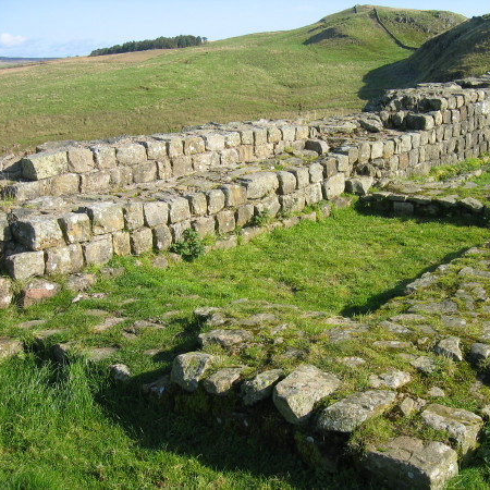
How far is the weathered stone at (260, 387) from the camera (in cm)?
450.8
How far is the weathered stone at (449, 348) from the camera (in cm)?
508.2
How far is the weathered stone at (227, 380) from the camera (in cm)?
467.2
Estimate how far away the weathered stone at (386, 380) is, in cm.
454.7
